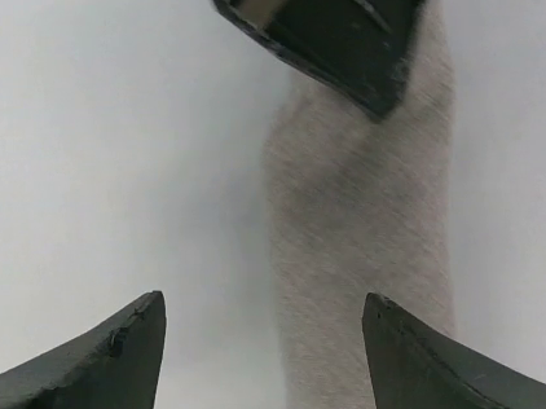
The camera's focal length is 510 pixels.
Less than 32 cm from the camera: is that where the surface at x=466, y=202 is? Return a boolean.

True

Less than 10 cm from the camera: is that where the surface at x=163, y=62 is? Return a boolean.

False

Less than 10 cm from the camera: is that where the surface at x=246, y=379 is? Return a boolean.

False

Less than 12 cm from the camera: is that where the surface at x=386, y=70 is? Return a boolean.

False

